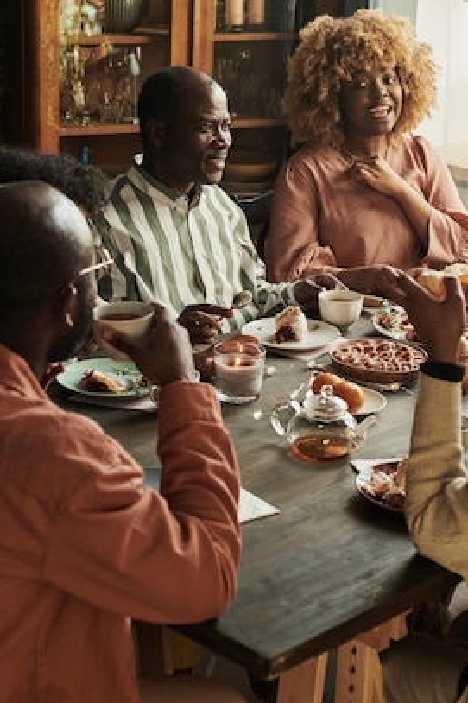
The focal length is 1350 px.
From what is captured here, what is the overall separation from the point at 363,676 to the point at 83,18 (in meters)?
2.35

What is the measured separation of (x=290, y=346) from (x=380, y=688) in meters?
0.71

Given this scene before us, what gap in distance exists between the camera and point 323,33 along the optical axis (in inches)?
140

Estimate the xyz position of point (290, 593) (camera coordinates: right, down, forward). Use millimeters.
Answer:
(74, 316, 1771)

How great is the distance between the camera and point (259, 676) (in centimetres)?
163

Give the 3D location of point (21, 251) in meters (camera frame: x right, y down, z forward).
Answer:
(-0.26, -0.12, 1.63)

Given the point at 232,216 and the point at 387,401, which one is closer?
the point at 387,401

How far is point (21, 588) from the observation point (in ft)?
5.09

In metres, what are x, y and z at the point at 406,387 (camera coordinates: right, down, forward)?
(0.32, 0.07, 2.54)

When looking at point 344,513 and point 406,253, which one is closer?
point 344,513

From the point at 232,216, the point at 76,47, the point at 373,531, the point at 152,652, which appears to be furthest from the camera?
the point at 76,47

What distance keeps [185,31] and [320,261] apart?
115 centimetres

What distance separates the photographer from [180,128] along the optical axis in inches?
115

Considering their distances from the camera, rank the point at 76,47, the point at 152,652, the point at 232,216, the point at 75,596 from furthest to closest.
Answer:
the point at 76,47
the point at 232,216
the point at 152,652
the point at 75,596

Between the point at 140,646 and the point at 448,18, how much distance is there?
8.01 ft

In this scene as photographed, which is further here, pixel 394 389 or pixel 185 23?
pixel 185 23

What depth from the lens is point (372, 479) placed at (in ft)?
6.83

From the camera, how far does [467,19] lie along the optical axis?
406cm

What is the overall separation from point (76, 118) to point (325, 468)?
2.15 metres

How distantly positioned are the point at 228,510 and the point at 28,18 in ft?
8.19

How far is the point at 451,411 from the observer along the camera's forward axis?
1850 mm

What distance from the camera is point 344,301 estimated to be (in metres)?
2.80

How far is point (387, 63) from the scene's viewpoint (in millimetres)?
3464
